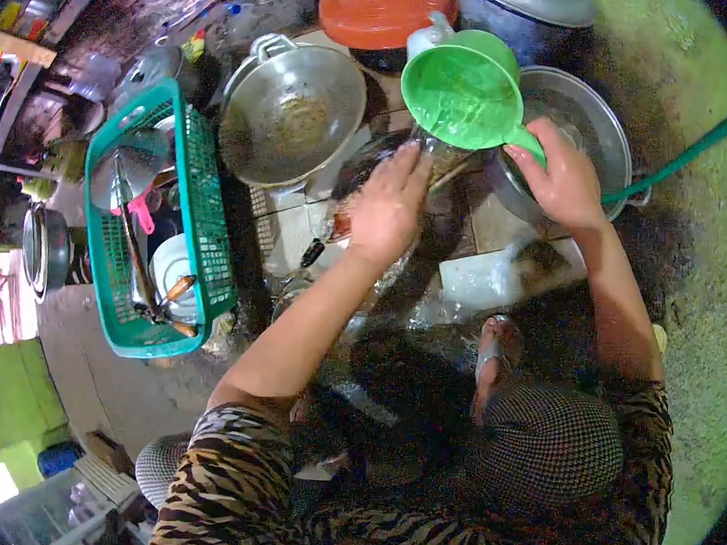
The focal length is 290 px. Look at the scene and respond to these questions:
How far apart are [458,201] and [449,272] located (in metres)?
0.17

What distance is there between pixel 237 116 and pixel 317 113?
216 millimetres

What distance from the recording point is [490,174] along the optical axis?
2.089 feet

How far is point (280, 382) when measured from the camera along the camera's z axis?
0.957ft

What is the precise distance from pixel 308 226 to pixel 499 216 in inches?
19.08

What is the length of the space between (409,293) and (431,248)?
12.2 centimetres

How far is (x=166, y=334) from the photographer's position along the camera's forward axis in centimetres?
55.9

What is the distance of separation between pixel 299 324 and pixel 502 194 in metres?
0.58

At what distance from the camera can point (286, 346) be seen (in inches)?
11.90

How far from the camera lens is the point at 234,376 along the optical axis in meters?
0.29

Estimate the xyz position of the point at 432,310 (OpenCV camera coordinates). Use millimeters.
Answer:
(168, 93, 683)

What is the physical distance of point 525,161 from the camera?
0.26 metres

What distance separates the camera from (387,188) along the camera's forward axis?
1.098 feet

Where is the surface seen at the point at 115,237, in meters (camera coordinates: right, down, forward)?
(-0.683, -0.096, 0.566)

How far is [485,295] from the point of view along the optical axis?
0.65 meters

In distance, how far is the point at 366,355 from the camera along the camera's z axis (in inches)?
26.13

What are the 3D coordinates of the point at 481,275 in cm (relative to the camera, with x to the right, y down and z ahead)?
(28.6, 0.8, 65.6)
